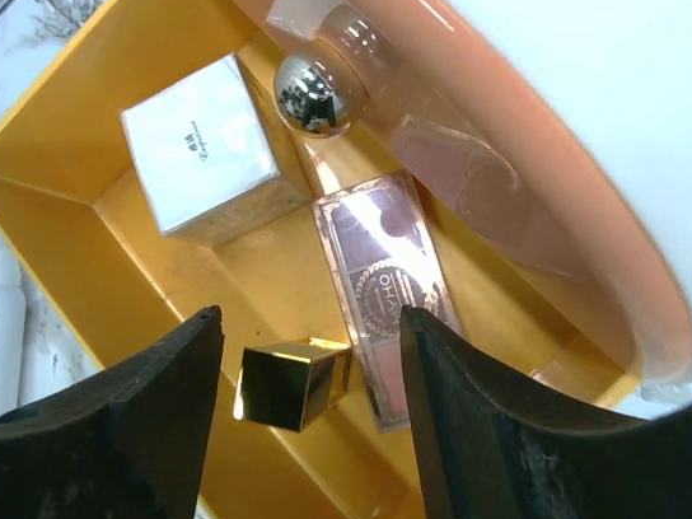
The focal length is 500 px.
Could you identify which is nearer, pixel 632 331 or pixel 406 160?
pixel 632 331

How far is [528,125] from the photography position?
7.3 centimetres

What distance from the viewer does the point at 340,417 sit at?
0.727 ft

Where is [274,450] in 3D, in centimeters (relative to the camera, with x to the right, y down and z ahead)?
(-3.1, 8.3, 21.5)

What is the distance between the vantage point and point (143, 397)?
8.5 cm

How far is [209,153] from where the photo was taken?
193 mm

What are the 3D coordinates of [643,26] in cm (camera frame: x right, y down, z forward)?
(4.2, -3.3, 7.0)

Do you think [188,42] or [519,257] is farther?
[188,42]

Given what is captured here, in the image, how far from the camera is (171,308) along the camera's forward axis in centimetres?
24.0

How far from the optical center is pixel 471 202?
0.396 ft

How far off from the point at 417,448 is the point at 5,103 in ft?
1.438

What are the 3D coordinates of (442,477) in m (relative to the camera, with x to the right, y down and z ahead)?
(0.019, 0.044, 0.100)

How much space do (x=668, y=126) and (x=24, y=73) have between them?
46.7 centimetres

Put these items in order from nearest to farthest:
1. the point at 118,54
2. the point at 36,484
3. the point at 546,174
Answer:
the point at 36,484
the point at 546,174
the point at 118,54

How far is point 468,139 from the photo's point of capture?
89 millimetres

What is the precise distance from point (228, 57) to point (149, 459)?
15.8 cm

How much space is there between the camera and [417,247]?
21.3 cm

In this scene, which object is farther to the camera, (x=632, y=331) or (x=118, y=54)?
(x=118, y=54)

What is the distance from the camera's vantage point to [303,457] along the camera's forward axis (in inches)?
8.78

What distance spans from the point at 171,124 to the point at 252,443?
0.135m

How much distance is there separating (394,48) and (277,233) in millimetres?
159

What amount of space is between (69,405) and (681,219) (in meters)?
0.101

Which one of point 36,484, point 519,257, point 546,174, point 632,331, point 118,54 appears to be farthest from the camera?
point 118,54
